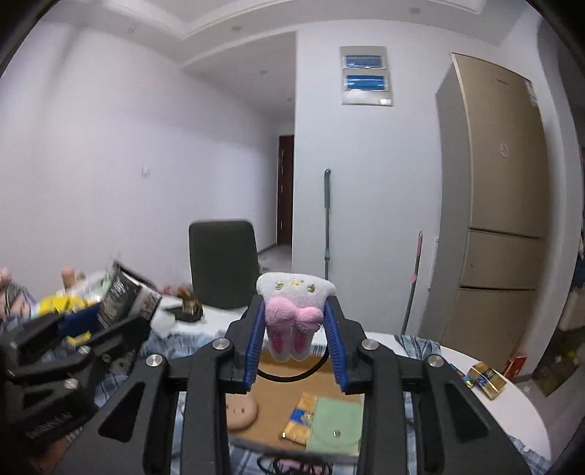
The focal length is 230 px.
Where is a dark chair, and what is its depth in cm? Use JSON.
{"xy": [223, 263], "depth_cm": 115.2}
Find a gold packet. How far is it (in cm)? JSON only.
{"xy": [302, 418], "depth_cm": 23.6}
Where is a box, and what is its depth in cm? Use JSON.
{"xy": [278, 398], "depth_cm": 29.0}
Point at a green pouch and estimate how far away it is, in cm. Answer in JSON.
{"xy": [336, 426], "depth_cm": 21.8}
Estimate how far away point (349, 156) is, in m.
1.28
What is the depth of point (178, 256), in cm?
209.2
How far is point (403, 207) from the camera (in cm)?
122.8
